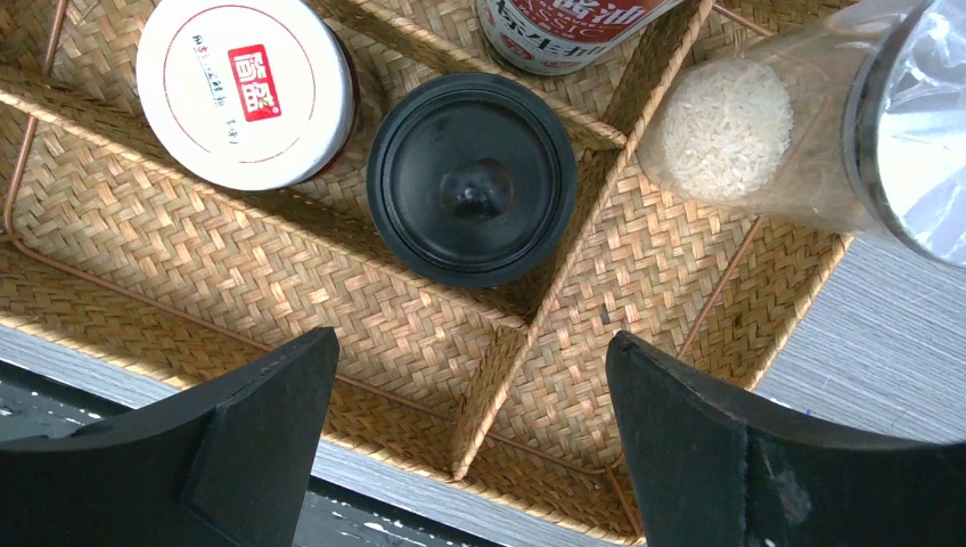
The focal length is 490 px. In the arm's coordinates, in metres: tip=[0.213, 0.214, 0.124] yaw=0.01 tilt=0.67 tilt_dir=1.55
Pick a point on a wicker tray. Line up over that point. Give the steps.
Wicker tray: at (169, 274)
Where the gripper would land: (465, 297)
Gap right in the image ~ -0.153 m
Gap up in the image ~ -0.001 m
Image right, in the arm's axes = (cos(yaw), sin(yaw)) = (cos(0.01), sin(0.01)) = (1.000, 0.010)
Image up, in the arm's axes = (-sin(yaw), cos(yaw)) = (-0.010, 1.000)
Move = gap right * image right + gap up * image up = -0.153 * (1.000, 0.010) + (-0.001) * (-0.010, 1.000) = (-0.153, -0.003) m
Goal = tip + move = (0.213, 0.214) + (-0.153, -0.003) = (0.060, 0.211) m
Length of the move = sqrt((-0.153)**2 + (-0.003)**2) = 0.153 m
Already lined up (within 0.02 m)? 0.153 >= 0.02, so no
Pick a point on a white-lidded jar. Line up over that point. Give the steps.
White-lidded jar: at (246, 80)
Where the gripper would land: (465, 297)
Gap right in the image ~ -0.064 m
Gap up in the image ~ 0.076 m
Image right, in the arm's axes = (cos(yaw), sin(yaw)) = (cos(0.01), sin(0.01)) = (1.000, 0.010)
Image up, in the arm's axes = (-sin(yaw), cos(yaw)) = (-0.010, 1.000)
Move = gap right * image right + gap up * image up = -0.064 * (1.000, 0.010) + 0.076 * (-0.010, 1.000) = (-0.065, 0.075) m
Goal = tip + move = (0.213, 0.214) + (-0.065, 0.075) = (0.148, 0.289) m
Length of the move = sqrt((-0.065)**2 + 0.075**2) = 0.099 m
Already lined up (within 0.02 m)? 0.099 >= 0.02, so no
